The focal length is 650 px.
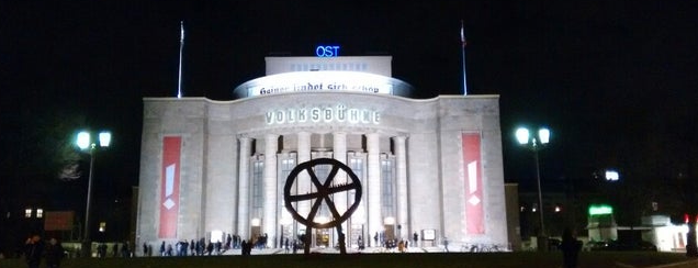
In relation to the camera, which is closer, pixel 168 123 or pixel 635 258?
pixel 635 258

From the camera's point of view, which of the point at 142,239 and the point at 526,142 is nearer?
the point at 526,142

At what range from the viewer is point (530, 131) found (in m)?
41.0

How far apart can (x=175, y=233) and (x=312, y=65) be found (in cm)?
2159

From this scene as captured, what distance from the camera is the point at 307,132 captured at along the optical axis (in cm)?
5841

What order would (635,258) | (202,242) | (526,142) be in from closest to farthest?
(635,258) < (526,142) < (202,242)

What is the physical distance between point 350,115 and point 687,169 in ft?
90.3

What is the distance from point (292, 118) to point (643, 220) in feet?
117

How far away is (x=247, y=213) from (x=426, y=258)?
112 feet

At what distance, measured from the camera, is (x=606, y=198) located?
75076 mm

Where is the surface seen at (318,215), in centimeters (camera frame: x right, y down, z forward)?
(-273, 739, 5873)

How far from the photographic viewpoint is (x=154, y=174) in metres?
59.7

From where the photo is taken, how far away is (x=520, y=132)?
36898 millimetres

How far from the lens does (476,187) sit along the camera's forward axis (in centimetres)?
5973

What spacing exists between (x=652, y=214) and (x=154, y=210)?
156 ft

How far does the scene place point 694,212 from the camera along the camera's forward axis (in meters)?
40.1

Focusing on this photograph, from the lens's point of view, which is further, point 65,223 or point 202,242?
point 202,242

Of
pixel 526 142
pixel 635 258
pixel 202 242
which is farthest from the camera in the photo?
pixel 202 242

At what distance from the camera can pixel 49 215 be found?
1360 inches

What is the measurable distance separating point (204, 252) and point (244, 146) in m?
11.5

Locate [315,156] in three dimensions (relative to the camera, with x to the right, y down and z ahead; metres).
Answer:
(-3.15, 2.12, 61.11)

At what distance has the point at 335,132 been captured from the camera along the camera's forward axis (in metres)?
58.4

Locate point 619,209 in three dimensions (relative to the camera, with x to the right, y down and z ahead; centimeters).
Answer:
(2947, 819, 7071)
